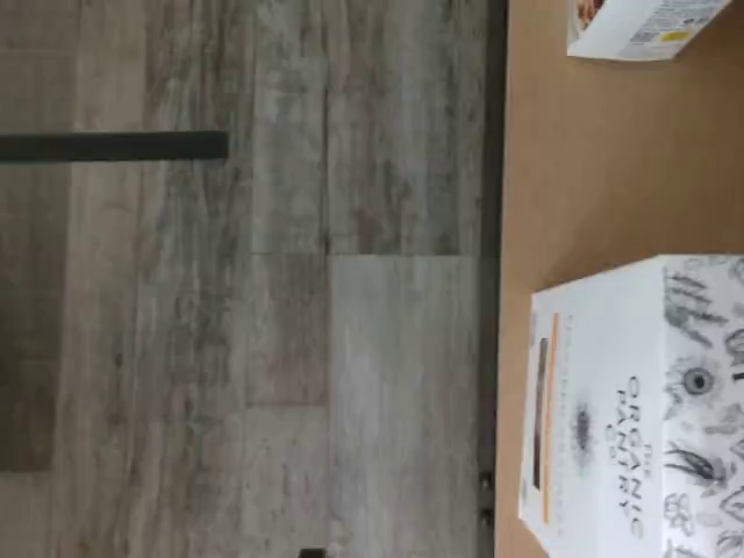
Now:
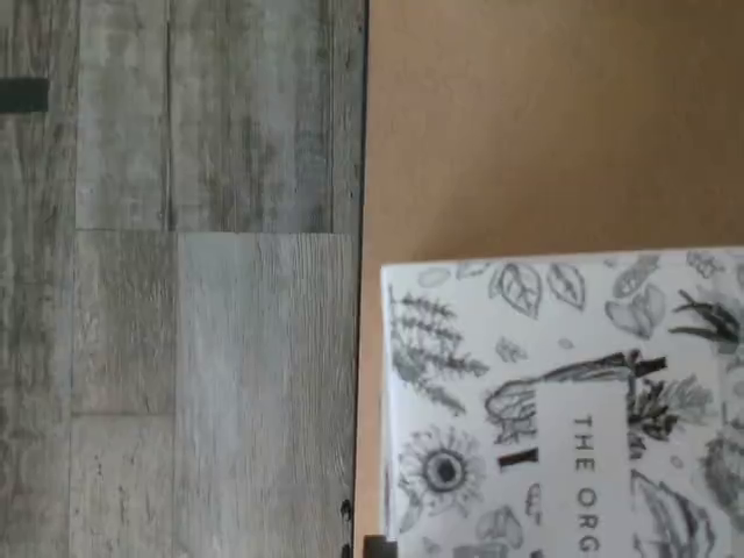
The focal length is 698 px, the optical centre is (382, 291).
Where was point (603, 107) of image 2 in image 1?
[695, 154]
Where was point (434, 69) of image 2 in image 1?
[558, 124]
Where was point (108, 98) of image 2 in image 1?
[277, 147]
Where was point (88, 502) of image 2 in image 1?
[258, 477]
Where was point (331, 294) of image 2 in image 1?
[457, 306]
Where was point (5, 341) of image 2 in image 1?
[191, 344]
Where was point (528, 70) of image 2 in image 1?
[634, 125]
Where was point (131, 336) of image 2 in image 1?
[294, 340]
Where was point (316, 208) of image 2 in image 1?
[444, 235]
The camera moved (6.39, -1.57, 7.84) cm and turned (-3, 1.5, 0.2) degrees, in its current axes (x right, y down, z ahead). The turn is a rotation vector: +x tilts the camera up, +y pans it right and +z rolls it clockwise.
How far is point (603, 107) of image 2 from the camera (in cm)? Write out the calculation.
Match in image 1: (695, 154)
Lens distortion: small
Without the rotation = (695, 154) rotated by (3, -1.5, -0.2) degrees = (676, 116)
Parallax in x = 676 - 603 = 73 px
Pixels from centre = 676 - 382 = 294 px
Depth = (focal length · move right - pixels from centre · move ahead) / parallax = (698 · 6.39 - 294 · 7.84) / 73 = (4460.22 - 2304.96) / 73 = 2155.26 / 73 = 29.5 cm
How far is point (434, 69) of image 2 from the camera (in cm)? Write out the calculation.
Match in image 1: (558, 124)
Lens distortion: small
Without the rotation = (558, 124) rotated by (3, -1.5, -0.2) degrees = (540, 85)
Parallax in x = 540 - 434 = 106 px
Pixels from centre = 540 - 382 = 158 px
Depth = (focal length · move right - pixels from centre · move ahead) / parallax = (698 · 6.39 - 158 · 7.84) / 106 = (4460.22 - 1238.72) / 106 = 3221.5 / 106 = 30.4 cm
